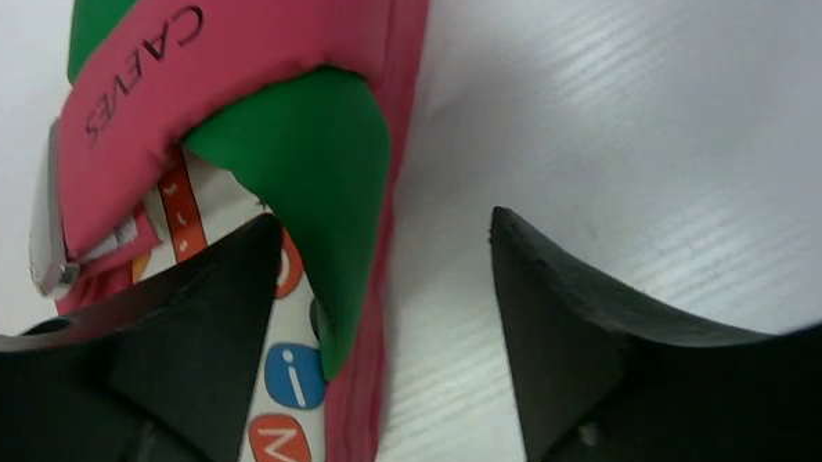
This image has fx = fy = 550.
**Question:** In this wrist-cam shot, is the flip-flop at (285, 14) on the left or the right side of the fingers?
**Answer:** Left.

